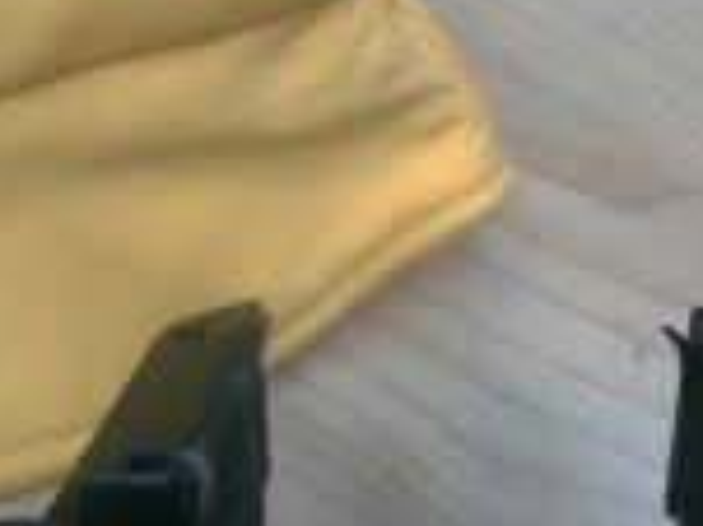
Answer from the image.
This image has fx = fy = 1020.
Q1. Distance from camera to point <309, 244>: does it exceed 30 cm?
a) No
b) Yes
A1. a

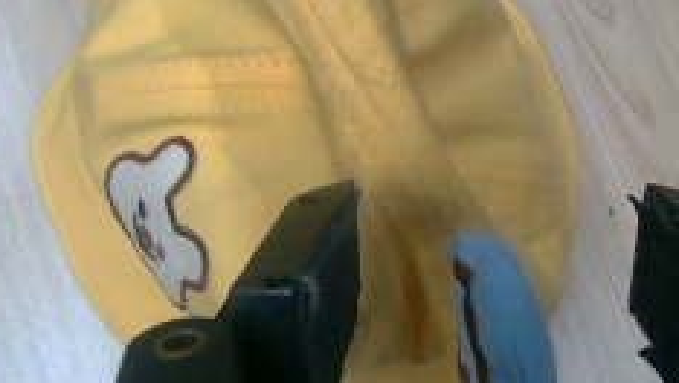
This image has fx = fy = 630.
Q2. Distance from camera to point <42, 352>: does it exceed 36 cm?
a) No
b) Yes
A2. a

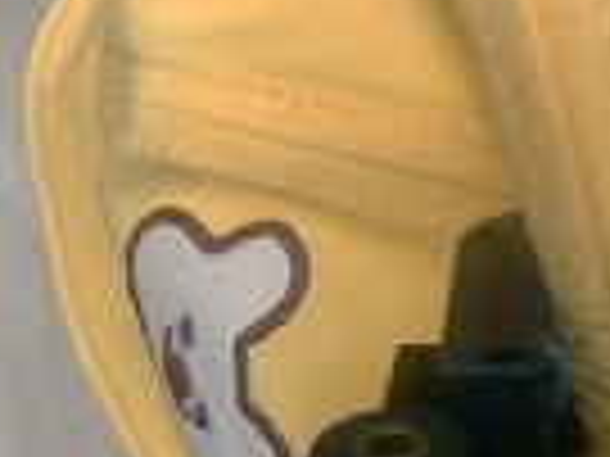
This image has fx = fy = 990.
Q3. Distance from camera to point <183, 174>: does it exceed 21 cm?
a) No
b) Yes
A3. a

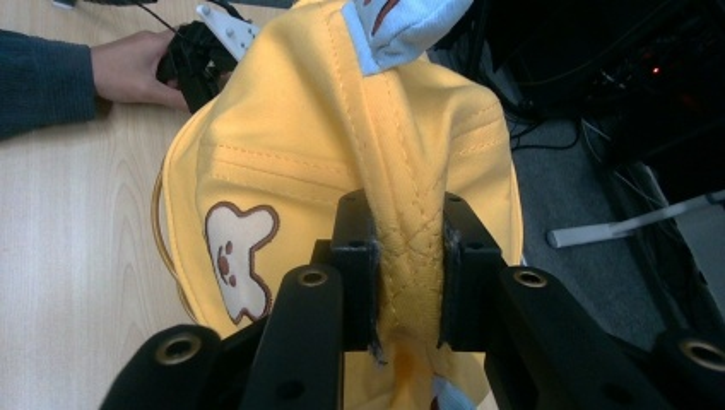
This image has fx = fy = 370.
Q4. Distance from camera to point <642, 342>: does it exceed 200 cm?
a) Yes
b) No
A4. b

